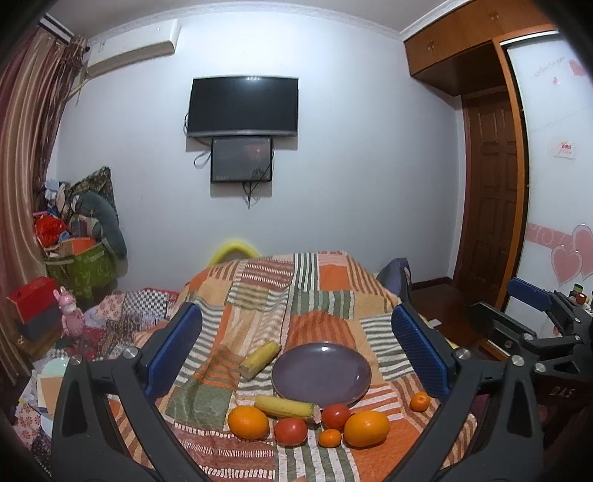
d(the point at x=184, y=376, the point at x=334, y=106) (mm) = 1730
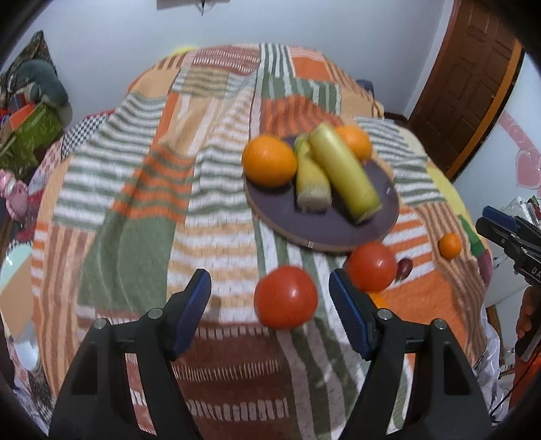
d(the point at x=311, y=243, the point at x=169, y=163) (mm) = 207
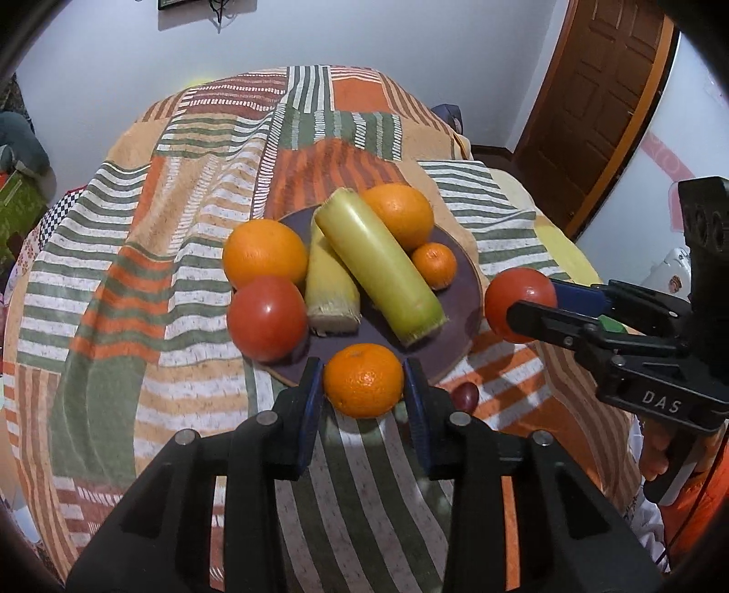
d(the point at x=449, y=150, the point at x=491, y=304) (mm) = 433
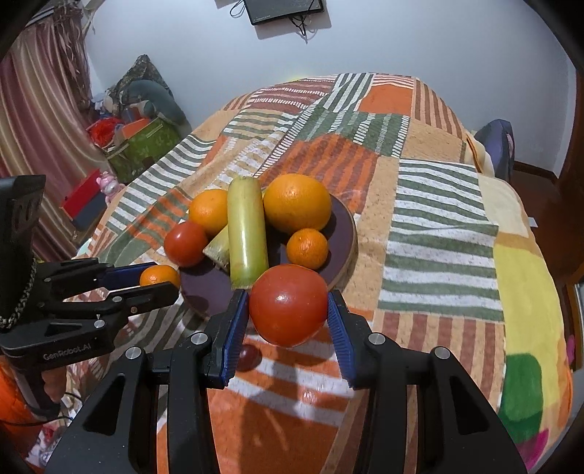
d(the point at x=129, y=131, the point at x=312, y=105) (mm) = 1326
